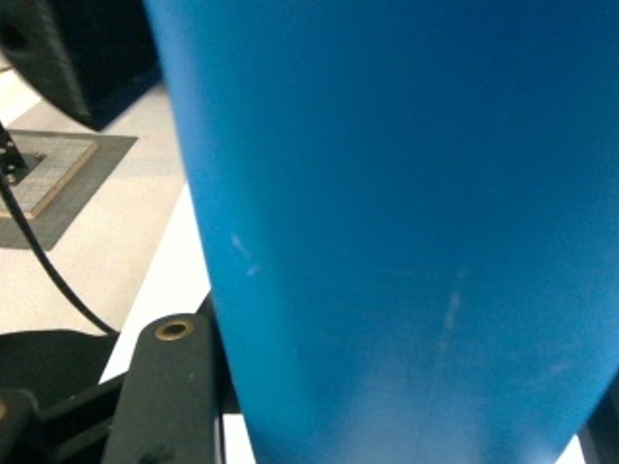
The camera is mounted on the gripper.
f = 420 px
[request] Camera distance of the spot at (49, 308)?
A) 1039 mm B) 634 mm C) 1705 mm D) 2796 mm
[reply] A
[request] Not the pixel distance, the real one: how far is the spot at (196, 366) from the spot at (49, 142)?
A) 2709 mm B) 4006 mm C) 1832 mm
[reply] C
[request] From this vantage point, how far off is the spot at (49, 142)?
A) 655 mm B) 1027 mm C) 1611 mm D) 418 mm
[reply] C
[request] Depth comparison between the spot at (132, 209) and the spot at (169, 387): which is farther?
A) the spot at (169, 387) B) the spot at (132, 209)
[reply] B
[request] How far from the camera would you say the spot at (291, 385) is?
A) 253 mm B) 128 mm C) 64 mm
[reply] C
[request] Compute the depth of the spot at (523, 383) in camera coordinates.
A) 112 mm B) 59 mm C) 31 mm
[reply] B
